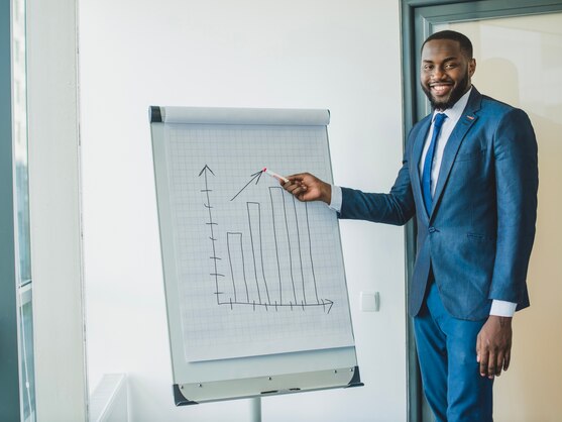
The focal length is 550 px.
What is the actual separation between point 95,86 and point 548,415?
7.40 feet

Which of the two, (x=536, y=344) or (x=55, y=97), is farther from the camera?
(x=536, y=344)

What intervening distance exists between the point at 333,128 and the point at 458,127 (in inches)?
25.1

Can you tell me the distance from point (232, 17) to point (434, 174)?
3.52ft

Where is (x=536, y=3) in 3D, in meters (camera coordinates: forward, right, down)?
(2.09, 0.96, -0.78)

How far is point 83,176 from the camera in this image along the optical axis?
2269 mm

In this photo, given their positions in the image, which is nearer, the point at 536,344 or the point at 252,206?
the point at 252,206

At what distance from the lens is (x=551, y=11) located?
2085mm

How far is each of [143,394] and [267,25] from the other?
5.33 ft

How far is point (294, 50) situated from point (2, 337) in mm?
1494

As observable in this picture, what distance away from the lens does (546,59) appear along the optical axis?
83.2 inches

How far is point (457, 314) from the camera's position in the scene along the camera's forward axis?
5.56 ft

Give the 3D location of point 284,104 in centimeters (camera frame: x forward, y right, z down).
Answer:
(226, 1, -44)

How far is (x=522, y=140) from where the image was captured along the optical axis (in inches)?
64.3

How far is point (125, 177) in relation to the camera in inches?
89.6

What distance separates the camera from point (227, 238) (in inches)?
66.0

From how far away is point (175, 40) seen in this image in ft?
7.43

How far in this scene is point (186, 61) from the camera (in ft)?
7.44

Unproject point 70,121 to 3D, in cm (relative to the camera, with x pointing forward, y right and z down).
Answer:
(175, -67, -28)

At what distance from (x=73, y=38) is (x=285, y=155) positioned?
0.78 metres

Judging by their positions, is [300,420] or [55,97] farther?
[300,420]
